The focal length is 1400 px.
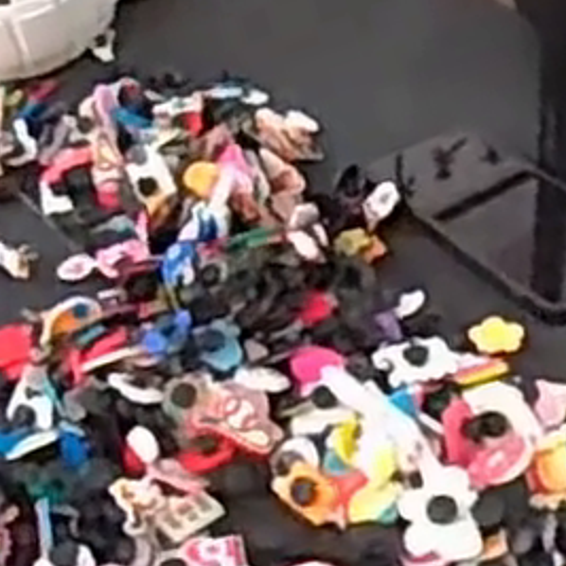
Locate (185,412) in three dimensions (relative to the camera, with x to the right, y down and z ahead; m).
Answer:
(-0.041, 0.054, 0.592)

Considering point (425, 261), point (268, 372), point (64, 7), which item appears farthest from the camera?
point (64, 7)

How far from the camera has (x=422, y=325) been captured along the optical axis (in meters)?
0.66

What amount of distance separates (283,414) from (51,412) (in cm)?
10.2

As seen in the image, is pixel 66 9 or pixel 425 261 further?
pixel 66 9

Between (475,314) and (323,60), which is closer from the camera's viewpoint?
(475,314)

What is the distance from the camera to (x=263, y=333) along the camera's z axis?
0.63m

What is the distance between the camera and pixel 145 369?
0.61 m

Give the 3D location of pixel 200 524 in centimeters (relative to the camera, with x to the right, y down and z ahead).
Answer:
(-3.3, 9.5, 56.2)

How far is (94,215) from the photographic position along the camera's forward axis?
2.477 feet

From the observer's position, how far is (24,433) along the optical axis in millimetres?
603

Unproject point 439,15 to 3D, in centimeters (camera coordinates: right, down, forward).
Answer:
(10.5, -17.9, 93.5)

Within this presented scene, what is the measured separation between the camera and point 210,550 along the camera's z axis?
1.802 feet

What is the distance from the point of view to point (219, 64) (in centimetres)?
91.2

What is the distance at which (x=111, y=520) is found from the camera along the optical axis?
55.5cm

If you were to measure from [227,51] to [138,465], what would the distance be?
416 millimetres

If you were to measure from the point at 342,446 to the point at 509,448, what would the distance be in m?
0.07

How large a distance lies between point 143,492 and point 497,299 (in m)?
0.21

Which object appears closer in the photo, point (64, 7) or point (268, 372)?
point (268, 372)

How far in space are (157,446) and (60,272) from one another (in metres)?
0.17

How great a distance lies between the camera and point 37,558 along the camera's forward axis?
1.773ft

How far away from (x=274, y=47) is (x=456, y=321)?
320mm

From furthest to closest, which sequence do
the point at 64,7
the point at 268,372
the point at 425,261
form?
the point at 64,7, the point at 425,261, the point at 268,372
